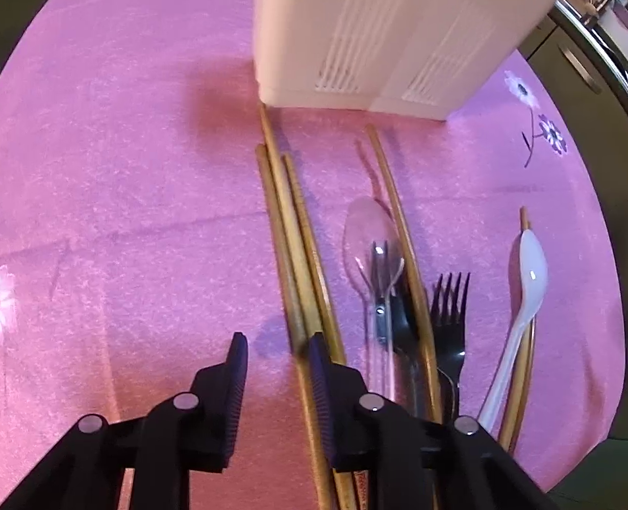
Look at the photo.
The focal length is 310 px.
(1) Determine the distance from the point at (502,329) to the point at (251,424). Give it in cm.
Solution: 15.2 cm
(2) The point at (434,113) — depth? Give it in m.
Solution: 0.185 m
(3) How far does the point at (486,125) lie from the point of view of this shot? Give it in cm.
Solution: 20.9 cm
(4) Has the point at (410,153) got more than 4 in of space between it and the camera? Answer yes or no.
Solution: Yes
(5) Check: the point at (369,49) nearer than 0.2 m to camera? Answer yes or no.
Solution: Yes
